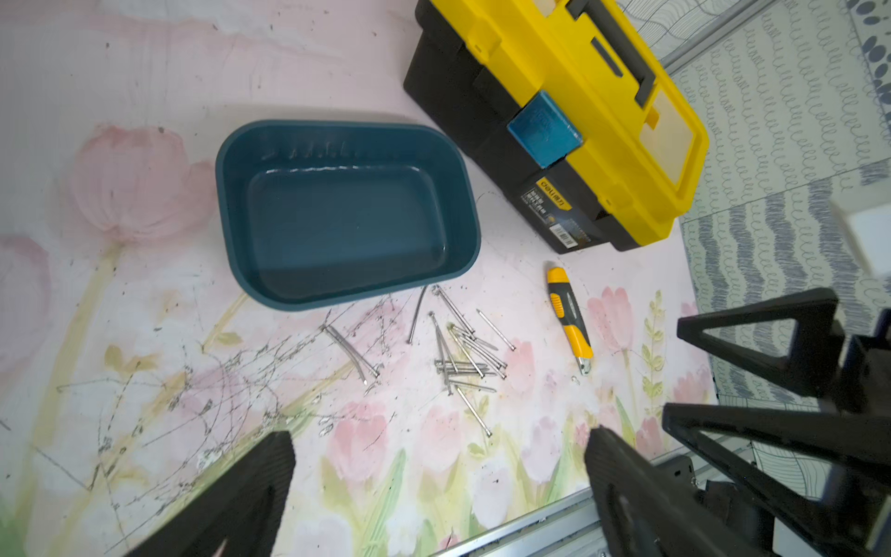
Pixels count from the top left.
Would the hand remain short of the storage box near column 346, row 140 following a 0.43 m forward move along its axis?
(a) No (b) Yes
a
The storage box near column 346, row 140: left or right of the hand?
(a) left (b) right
a
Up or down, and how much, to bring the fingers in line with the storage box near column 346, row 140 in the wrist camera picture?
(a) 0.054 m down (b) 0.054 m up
b
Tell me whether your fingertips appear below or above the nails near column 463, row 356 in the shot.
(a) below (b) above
a
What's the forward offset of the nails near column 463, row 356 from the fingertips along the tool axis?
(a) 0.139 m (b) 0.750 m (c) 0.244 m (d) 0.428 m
c
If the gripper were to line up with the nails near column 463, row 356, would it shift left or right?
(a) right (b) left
a
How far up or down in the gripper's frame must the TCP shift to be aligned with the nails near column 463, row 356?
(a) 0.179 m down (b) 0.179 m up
a
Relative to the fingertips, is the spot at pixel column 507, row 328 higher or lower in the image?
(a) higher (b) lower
a
